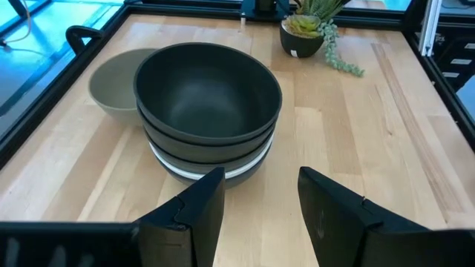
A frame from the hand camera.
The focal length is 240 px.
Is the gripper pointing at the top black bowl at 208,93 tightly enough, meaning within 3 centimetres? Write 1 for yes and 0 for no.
0

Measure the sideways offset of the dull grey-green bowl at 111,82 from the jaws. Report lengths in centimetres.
22.2 centimetres to the left, more or less.

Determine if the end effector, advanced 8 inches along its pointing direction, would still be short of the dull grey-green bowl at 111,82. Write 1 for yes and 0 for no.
1

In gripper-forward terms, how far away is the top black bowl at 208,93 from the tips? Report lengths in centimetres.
Something like 21.2 centimetres.

